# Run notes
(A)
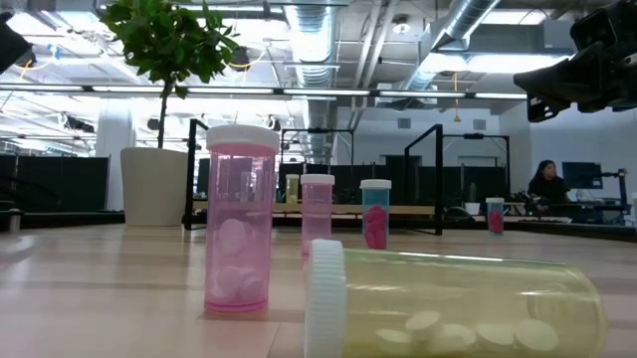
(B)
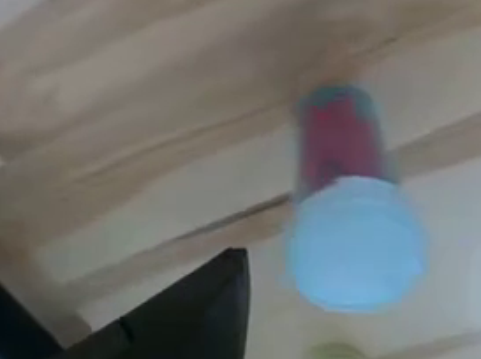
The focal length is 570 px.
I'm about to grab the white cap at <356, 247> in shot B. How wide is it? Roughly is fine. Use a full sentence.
A grasp on the white cap at <356, 247> in shot B requires a jaw opening of about 26 mm.

